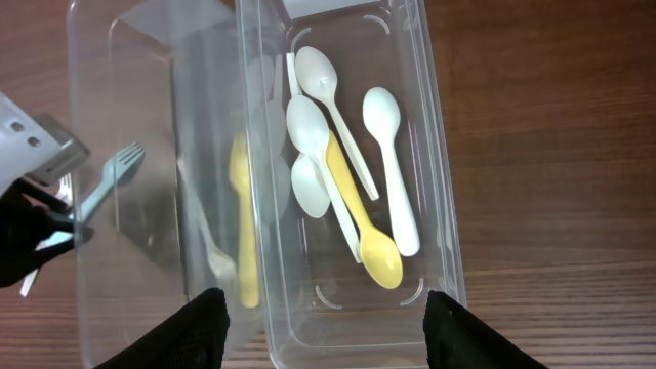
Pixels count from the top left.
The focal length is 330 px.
[INFO] distance from camera to the light blue fork @ <108, 175>: 36.5 cm
[INFO] the yellow spoon @ <358, 221> depth: 30.3 cm
[INFO] sensor-to-pixel <342, 33> distance: 33.4 cm
[INFO] pixel <79, 277> z-depth: 36.3 cm
[INFO] camera depth of pixel <597, 293>: 27.6 cm
[INFO] pixel <476, 57> z-depth: 31.0 cm
[INFO] camera depth of pixel <236, 196>: 33.7 cm
